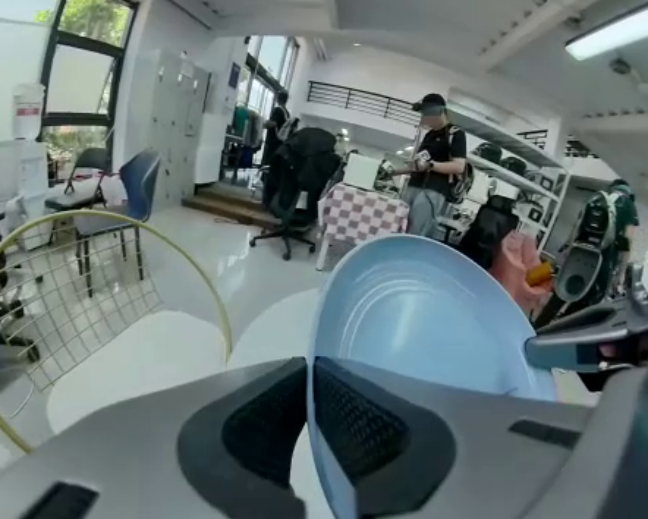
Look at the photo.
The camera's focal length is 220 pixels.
camera range to the spot at pixel (374, 229) (m): 1.70
camera depth of the spot at pixel (257, 254) (m): 1.91
range the spot at pixel (334, 433) to the spot at pixel (305, 179) (m): 1.72
